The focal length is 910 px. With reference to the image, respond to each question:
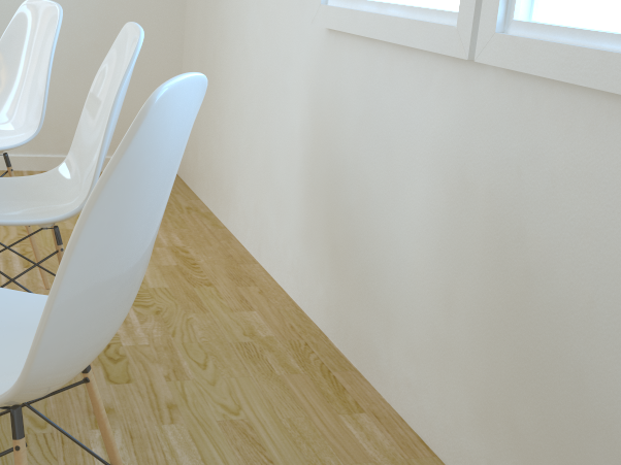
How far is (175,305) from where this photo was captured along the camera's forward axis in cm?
287

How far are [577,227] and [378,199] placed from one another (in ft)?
2.69

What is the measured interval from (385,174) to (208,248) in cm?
126

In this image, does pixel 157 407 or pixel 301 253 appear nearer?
pixel 157 407

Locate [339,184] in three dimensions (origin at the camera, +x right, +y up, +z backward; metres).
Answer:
(0.08, 0.14, -2.65)

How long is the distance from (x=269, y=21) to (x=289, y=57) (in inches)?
10.4

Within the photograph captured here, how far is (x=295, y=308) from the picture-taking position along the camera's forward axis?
2.95 metres

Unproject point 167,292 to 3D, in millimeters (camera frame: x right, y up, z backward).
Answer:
(-467, -195, -2973)

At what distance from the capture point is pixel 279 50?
3140 millimetres

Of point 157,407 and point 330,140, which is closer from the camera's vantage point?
point 157,407

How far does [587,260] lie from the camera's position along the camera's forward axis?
163 centimetres

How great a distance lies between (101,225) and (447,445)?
48.3 inches

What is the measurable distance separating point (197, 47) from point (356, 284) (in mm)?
2061

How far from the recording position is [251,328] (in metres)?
2.75

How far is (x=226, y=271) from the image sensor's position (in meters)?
3.23

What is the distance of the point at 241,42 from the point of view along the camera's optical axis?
355 cm

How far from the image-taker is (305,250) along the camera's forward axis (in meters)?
2.91

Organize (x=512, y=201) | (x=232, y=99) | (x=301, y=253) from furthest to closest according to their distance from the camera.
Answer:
(x=232, y=99) > (x=301, y=253) > (x=512, y=201)

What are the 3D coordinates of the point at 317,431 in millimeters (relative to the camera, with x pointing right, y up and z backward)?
(14, -468, -2184)

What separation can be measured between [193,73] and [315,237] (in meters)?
1.63

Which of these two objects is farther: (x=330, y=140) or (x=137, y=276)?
(x=330, y=140)

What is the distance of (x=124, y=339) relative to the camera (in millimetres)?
2572

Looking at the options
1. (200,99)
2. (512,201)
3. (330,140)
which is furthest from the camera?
(330,140)
